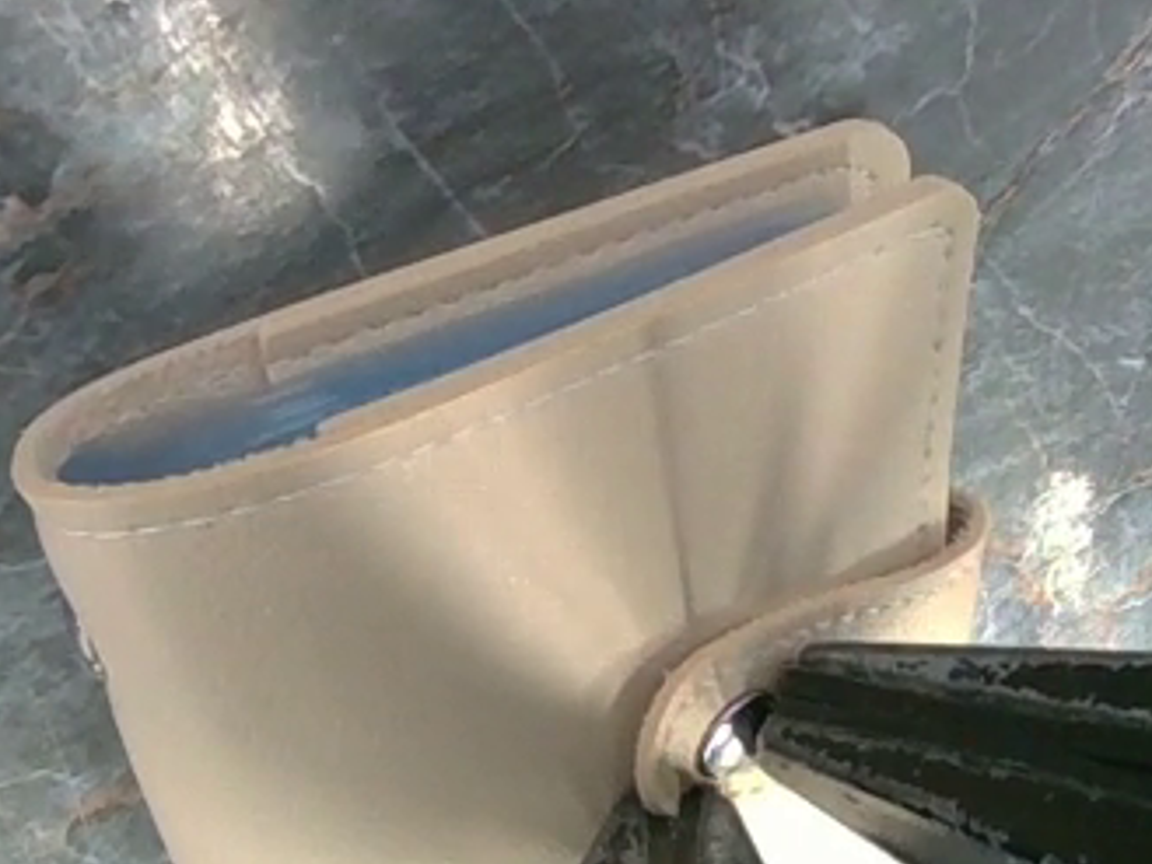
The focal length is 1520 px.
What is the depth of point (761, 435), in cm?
12.4
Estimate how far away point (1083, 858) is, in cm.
10.6
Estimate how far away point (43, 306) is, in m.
0.102
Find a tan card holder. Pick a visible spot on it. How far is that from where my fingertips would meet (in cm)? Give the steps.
Where the fingertips would meet: at (672, 827), depth ≈ 14.9 cm
Tan card holder: at (456, 519), depth ≈ 11.0 cm
Forward = object depth − fingertip depth = 11.0 − 14.9 = -3.9 cm
Right of the fingertips ≈ -1.5 cm
Down from the fingertips ≈ -2.7 cm
Distance = √(forward² + right² + down²) = √((-3.9)² + (-1.5)² + (-2.7)²) = 5.0 cm
